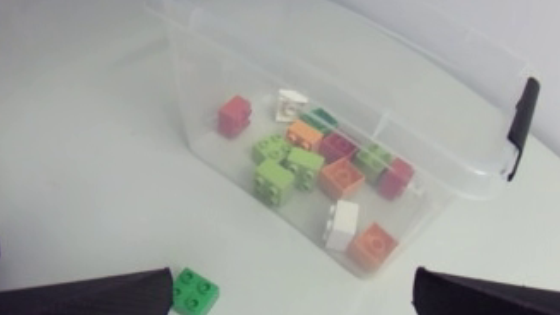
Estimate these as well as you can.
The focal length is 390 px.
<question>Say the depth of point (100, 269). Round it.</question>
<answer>12 inches, roughly.</answer>
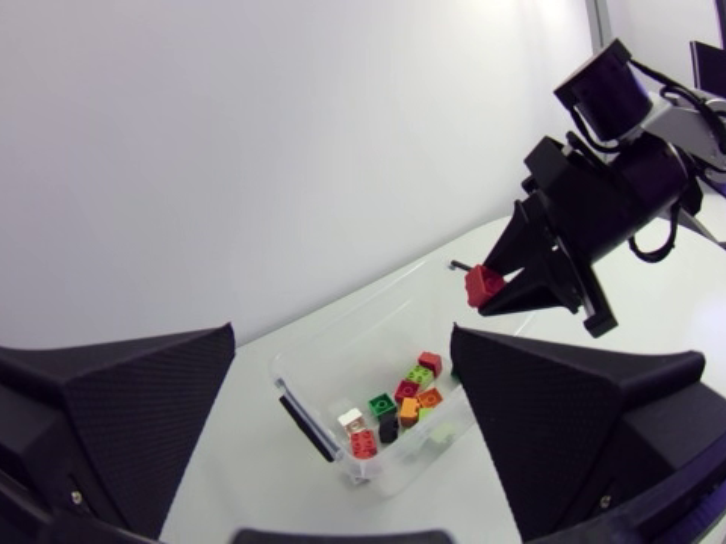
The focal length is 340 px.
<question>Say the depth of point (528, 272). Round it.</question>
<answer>9 inches, roughly.</answer>
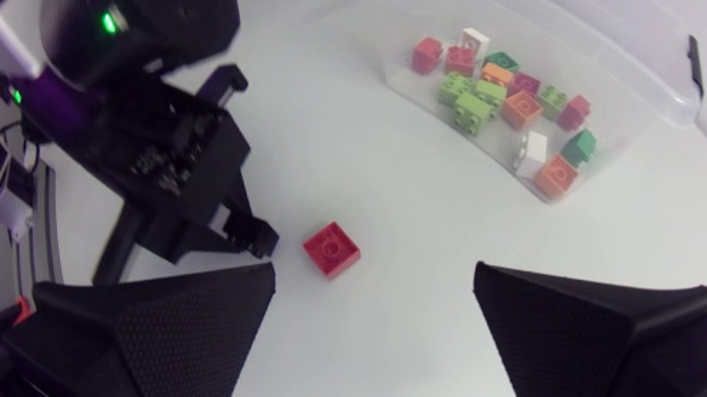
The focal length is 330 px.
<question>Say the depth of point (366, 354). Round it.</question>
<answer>9 inches, roughly.</answer>
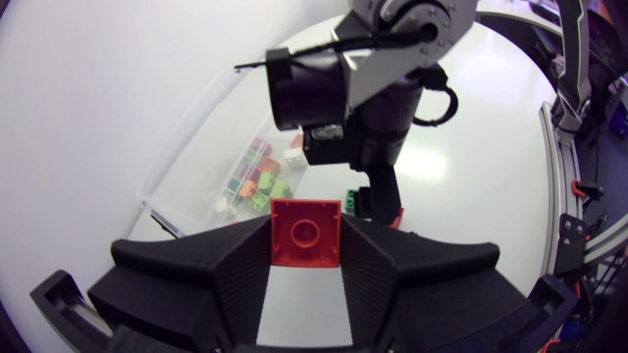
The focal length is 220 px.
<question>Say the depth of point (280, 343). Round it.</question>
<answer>10 inches, roughly.</answer>
